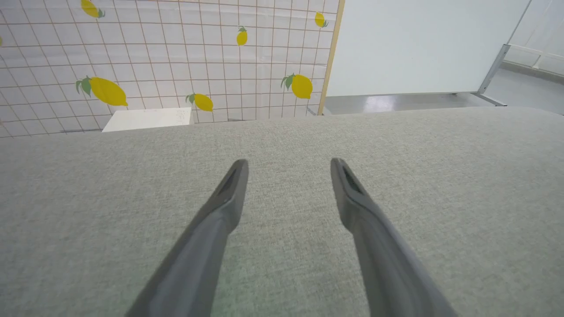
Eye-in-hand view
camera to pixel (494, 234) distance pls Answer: around 13.6 centimeters
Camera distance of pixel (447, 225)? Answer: around 13.9 centimeters
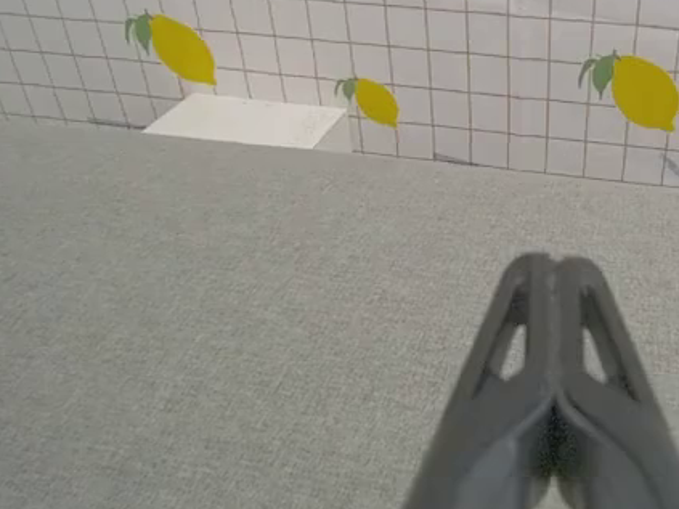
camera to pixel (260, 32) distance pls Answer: around 102.5 centimeters
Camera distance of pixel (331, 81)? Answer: around 102.7 centimeters
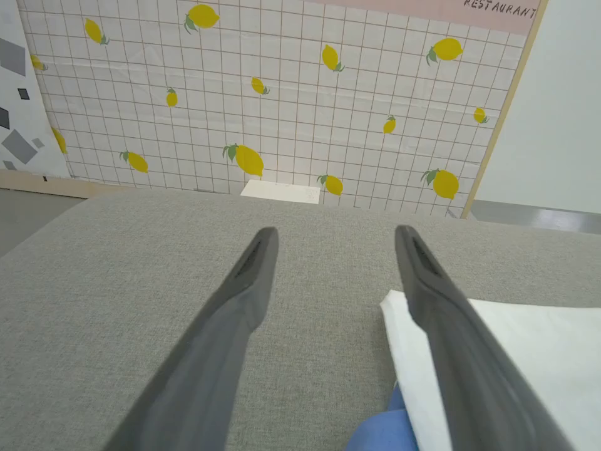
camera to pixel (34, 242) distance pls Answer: around 33.9 centimeters
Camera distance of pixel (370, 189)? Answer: around 94.1 centimeters
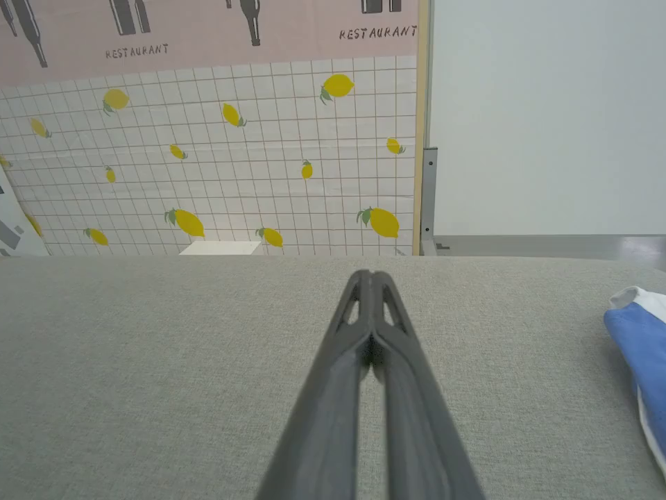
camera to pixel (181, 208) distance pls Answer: around 106.5 centimeters
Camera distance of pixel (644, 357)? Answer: around 22.0 centimeters
